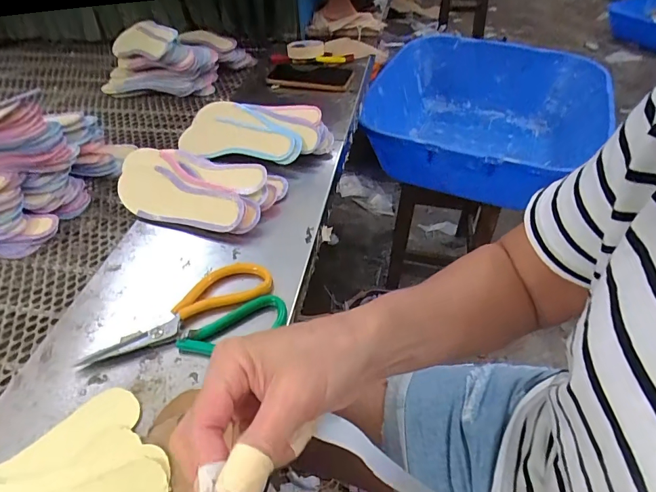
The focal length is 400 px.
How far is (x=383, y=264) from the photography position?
1.38 m

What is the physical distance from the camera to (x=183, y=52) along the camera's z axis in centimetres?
75.6

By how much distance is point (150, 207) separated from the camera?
512 millimetres

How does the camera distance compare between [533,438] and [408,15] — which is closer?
[533,438]

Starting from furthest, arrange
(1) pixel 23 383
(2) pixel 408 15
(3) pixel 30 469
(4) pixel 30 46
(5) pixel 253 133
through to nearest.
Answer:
(2) pixel 408 15 > (4) pixel 30 46 > (5) pixel 253 133 > (1) pixel 23 383 > (3) pixel 30 469

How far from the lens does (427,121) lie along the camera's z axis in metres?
1.11

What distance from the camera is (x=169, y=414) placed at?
0.34m

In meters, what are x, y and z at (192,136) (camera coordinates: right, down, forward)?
(-0.214, -0.173, 0.637)

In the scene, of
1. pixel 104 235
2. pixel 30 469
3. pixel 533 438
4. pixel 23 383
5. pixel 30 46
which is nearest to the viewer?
pixel 30 469

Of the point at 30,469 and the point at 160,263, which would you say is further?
the point at 160,263

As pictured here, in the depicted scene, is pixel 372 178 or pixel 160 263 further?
pixel 372 178

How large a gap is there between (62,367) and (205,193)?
0.763ft

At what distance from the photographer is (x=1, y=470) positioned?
0.30 metres

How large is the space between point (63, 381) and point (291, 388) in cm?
28.7

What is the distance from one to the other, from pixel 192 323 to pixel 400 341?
0.24 meters

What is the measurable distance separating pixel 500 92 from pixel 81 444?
3.847 ft

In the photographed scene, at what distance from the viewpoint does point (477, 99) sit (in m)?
1.10

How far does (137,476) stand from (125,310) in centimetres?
17.3

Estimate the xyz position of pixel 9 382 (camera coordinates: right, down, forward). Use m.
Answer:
(-0.301, 0.129, 0.381)

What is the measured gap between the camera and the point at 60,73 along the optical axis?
0.92 metres

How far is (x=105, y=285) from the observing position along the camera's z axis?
445 mm

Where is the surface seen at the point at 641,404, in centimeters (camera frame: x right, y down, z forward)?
(14.1, 7.2, 18.2)

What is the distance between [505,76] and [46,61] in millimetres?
1122
